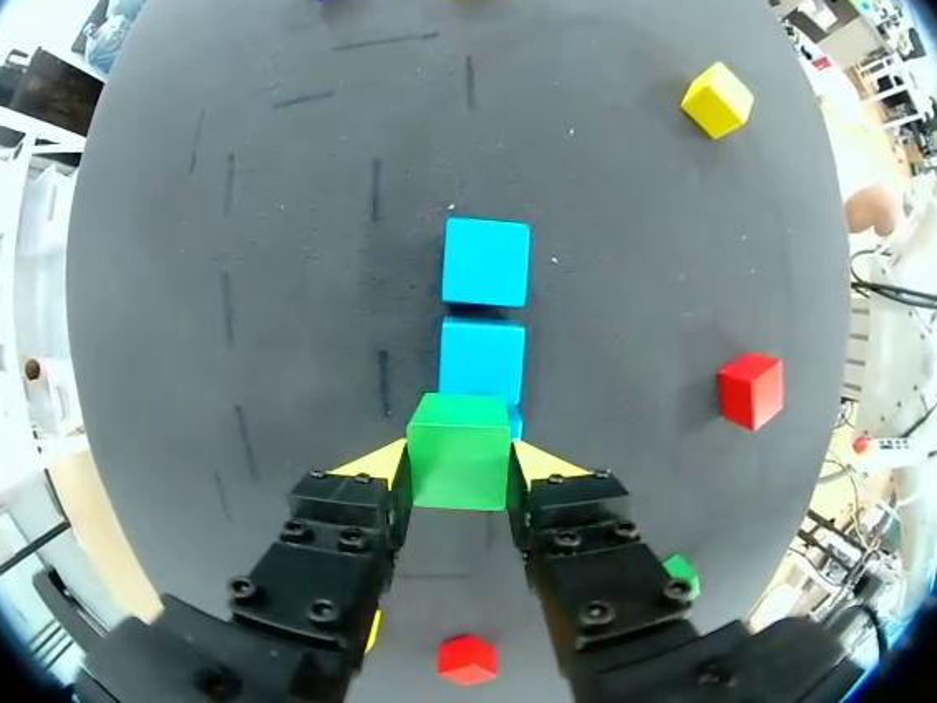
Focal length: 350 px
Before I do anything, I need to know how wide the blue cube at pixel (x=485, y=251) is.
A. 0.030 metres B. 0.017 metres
A
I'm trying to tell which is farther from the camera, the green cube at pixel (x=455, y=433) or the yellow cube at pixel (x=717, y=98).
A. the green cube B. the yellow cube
B
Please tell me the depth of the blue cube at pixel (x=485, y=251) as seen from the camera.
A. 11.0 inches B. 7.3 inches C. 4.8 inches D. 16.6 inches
C
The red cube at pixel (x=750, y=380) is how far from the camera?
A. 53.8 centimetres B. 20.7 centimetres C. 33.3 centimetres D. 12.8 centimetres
D
